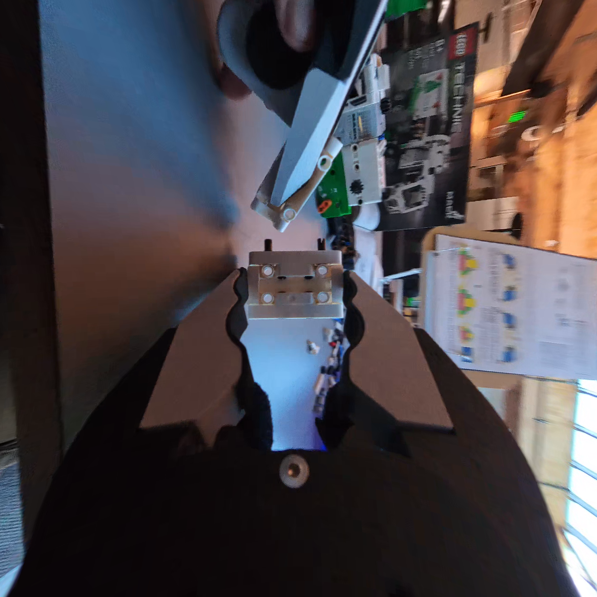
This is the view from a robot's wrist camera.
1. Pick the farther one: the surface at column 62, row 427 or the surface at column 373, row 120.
the surface at column 373, row 120
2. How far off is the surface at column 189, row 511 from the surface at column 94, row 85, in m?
0.126m
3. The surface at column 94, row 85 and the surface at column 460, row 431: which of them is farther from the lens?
the surface at column 94, row 85
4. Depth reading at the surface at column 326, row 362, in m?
0.313m
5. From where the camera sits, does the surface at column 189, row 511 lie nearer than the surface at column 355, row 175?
yes
